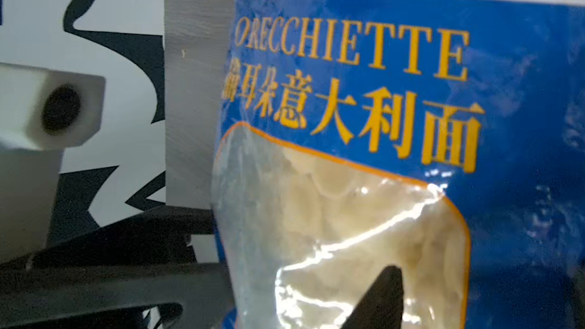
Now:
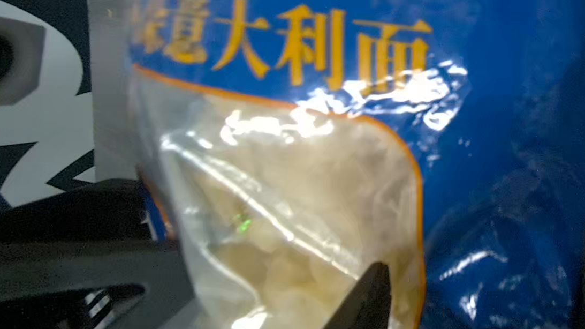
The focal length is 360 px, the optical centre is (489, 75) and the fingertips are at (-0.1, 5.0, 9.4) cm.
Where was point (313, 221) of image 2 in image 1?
[370, 263]
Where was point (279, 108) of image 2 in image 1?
[357, 168]
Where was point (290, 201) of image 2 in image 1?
[354, 245]
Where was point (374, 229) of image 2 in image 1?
[421, 272]
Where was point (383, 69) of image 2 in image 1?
[443, 141]
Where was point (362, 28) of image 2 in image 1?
[428, 107]
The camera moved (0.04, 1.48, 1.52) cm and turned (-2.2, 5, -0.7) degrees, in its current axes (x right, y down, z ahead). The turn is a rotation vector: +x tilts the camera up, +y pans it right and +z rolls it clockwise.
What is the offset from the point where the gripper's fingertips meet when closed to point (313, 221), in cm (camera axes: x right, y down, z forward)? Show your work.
Match in image 1: (370, 263)
Lens distortion: small, but non-square pixels can throw off triangulation
Estimated depth ≈ 9.4 cm
Right of the camera ≈ -4.6 cm
Down from the camera ≈ 3.6 cm
Offset = (right, down, depth) - fingertips = (-4.6, 3.6, 9.4) - (-0.1, 5.0, 9.4) = (-4.5, -1.4, 0.0) cm
Would the fingertips close on that exact spot? maybe
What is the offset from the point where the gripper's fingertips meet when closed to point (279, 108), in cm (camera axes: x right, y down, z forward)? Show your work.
Match in image 1: (357, 168)
Lens distortion: small, but non-square pixels can throw off triangulation
Estimated depth ≈ 8.9 cm
Right of the camera = (x - centre x) · depth / focal length = (279 - 489) · 8.9 / 360 = -5.2 cm
Down from the camera = (y - centre y) · depth / focal length = (108 - 75) · 8.9 / 360 = 0.8 cm
Offset = (right, down, depth) - fingertips = (-5.2, 0.8, 8.9) - (-0.1, 5.0, 9.4) = (-5.1, -4.2, -0.5) cm
Would the fingertips close on that exact spot? no
